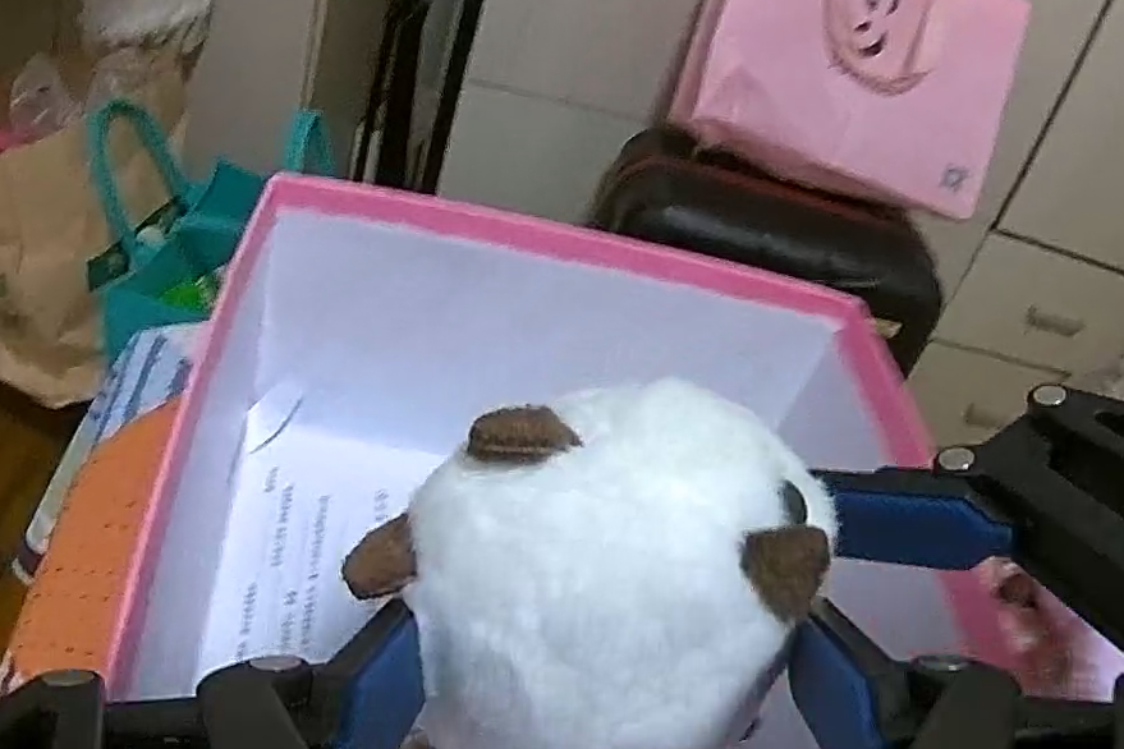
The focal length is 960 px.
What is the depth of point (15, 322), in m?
0.845
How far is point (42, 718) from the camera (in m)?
0.081
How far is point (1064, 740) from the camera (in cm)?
8.6
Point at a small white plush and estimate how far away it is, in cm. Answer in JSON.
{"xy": [615, 560], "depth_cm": 12.7}
